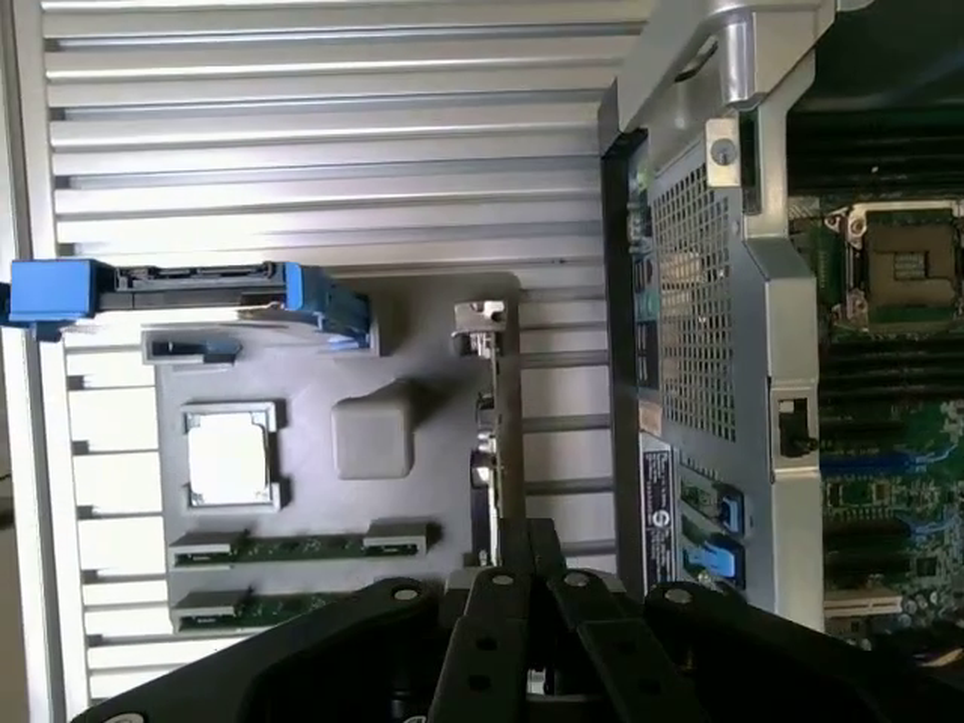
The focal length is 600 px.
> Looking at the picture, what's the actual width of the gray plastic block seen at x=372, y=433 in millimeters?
29 millimeters
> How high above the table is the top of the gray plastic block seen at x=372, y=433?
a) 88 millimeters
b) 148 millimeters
b)
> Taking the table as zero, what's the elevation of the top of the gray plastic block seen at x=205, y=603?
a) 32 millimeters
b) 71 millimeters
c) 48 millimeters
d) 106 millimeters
a)
